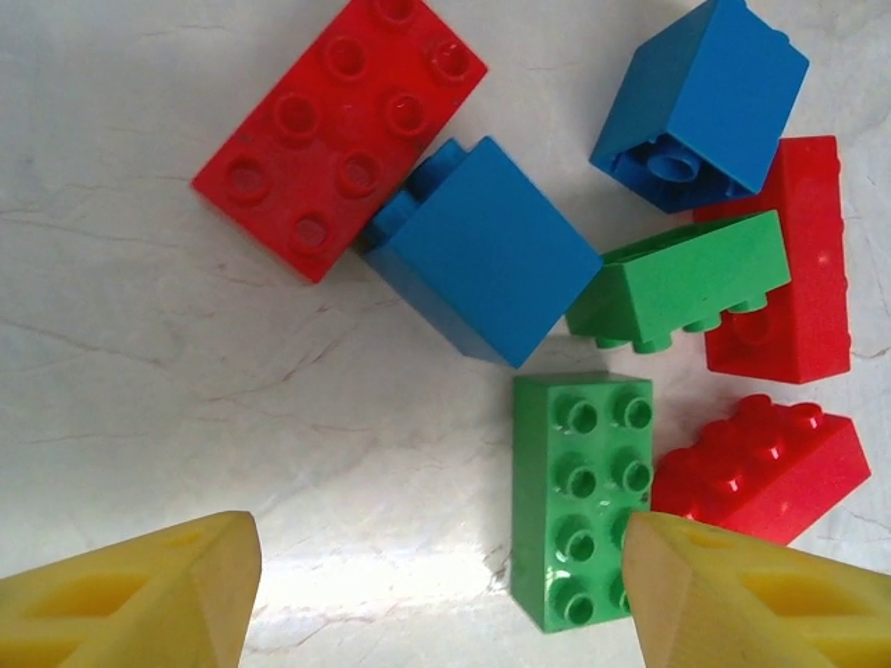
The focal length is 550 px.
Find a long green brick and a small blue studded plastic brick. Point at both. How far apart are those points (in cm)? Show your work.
Long green brick: at (582, 425), depth ≈ 13.6 cm
Small blue studded plastic brick: at (710, 89), depth ≈ 12.8 cm
Gap across the image ≈ 8.5 cm
Depth gap = 13.6 - 12.8 = 0.8 cm
Distance = √(gap across the image² + depth gap²) = √(8.5² + 0.8²) = 8.5 cm
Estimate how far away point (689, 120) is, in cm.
12.7
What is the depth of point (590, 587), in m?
0.139
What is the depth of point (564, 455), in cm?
13.5
